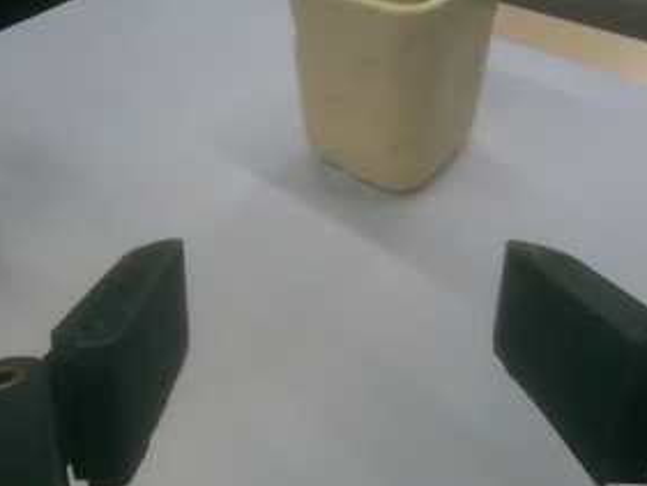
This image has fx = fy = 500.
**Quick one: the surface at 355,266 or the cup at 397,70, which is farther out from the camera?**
The surface at 355,266

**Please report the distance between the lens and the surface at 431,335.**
23.5 cm

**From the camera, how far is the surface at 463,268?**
25.9 cm

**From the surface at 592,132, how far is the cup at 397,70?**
16.6 cm

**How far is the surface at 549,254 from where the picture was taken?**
9.3 cm

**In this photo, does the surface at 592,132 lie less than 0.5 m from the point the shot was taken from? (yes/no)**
Yes

